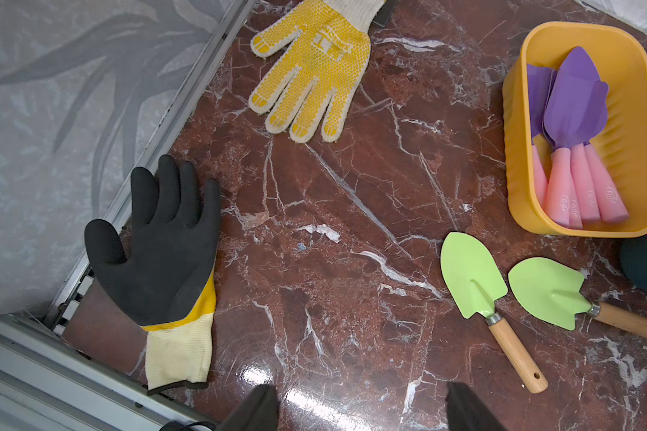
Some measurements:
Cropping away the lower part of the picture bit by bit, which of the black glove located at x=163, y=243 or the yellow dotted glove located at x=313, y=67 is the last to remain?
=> the yellow dotted glove
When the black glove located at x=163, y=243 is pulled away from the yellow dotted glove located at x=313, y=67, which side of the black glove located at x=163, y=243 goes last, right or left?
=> right
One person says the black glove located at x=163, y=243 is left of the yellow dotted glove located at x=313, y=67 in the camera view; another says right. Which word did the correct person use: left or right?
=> left
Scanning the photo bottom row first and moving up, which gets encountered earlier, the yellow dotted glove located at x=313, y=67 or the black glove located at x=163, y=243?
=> the black glove
